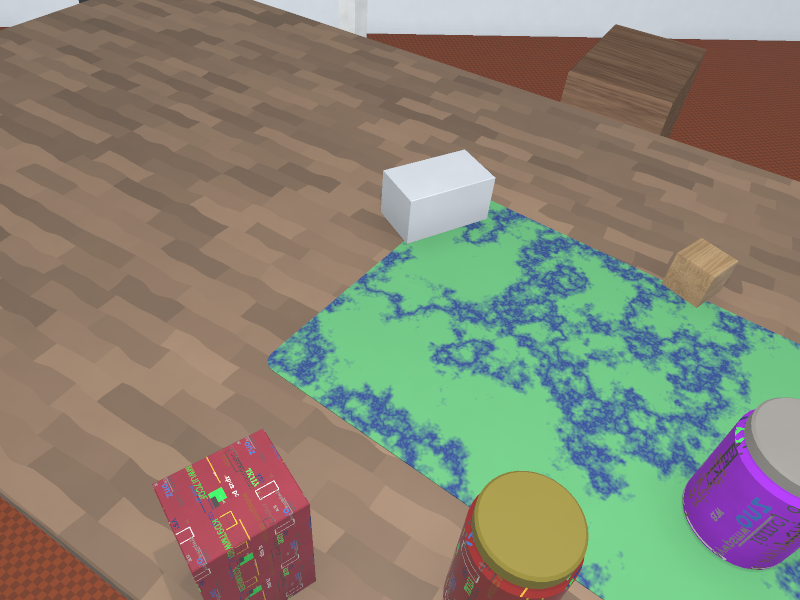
Query: Determine the physical width of the block at (x=699, y=272). Report lengths in cm. Reply in plain English.
Result: The block at (x=699, y=272) is approximately 6.3 cm in width.
Query: How much does the box at (x=436, y=195) measure along its longest side? Report lengths in cm. Reply in plain English.
Result: The real-world length of the box at (x=436, y=195) comes to approximately 14.6 cm.
Query: what is distance between the box at (x=436, y=195) and the block at (x=699, y=272)
Report lengths in cm. Reply in plain English.
Result: From the box at (x=436, y=195) to the block at (x=699, y=272) it is 31.0 cm.
Query: In this image, is the box at (x=436, y=195) narrower than 6 cm?
Result: no
